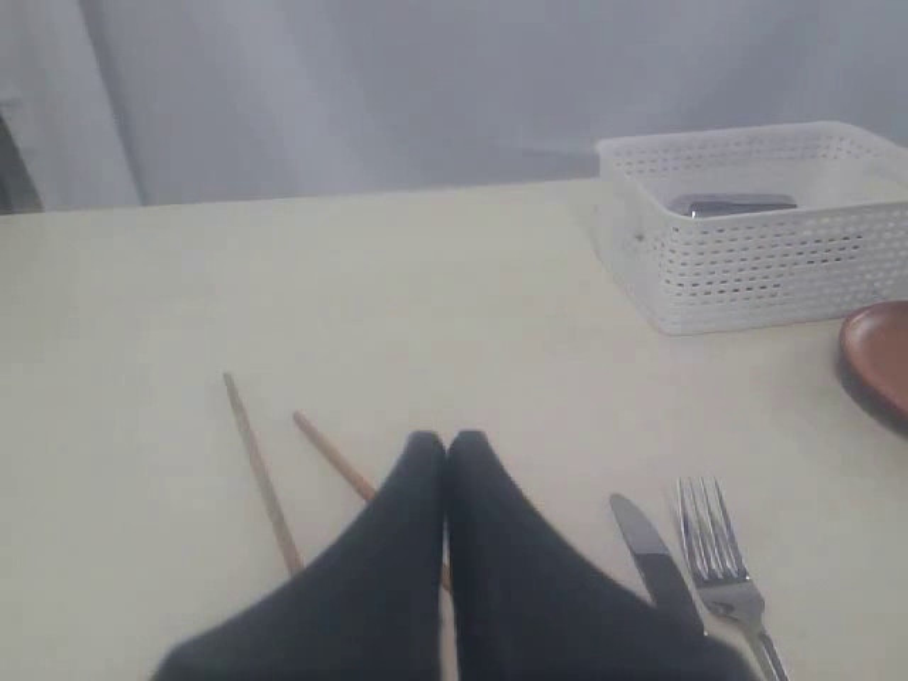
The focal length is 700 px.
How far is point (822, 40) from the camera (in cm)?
79.2
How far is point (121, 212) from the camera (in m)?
0.634
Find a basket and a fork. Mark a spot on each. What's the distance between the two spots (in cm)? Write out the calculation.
Basket: pixel (820, 258), depth ≈ 44.9 cm
Fork: pixel (724, 582), depth ≈ 31.0 cm
Offset across the image ≈ 19.1 cm
Depth offset = 44.9 - 31.0 = 13.9 cm
Straight-line distance = sqrt(offset across the image^2 + depth offset^2) = sqrt(19.1^2 + 13.9^2) = 23.6 cm
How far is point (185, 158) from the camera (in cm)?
81.2
